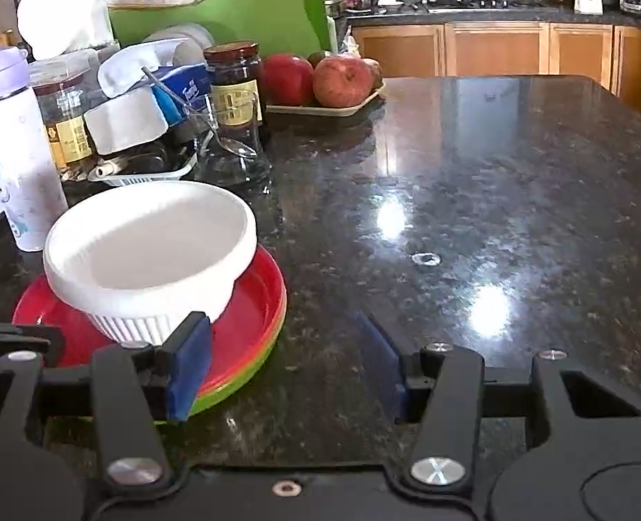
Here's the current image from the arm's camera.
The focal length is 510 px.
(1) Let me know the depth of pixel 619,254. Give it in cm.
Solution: 35.6
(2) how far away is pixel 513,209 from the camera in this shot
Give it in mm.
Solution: 431
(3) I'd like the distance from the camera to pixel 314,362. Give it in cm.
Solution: 30.5
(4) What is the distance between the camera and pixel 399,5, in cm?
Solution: 260.1
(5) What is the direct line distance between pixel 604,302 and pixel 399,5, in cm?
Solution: 271.1
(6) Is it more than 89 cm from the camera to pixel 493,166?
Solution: No
